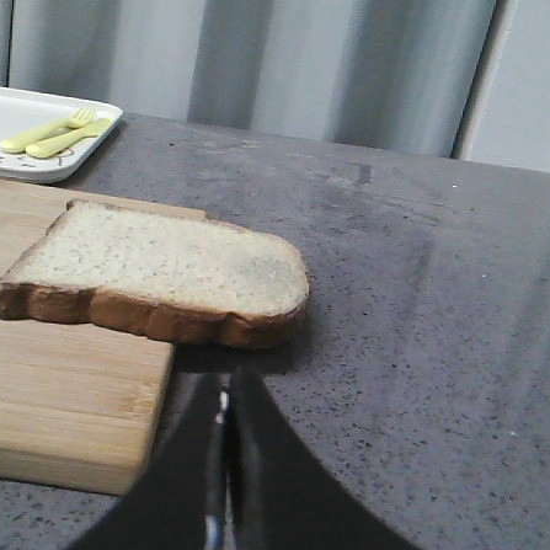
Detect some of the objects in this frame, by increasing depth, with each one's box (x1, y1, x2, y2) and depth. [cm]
1. yellow-green plastic utensil: [0, 108, 94, 154], 52.0 cm
2. yellow-green plastic utensil: [26, 118, 112, 159], 52.2 cm

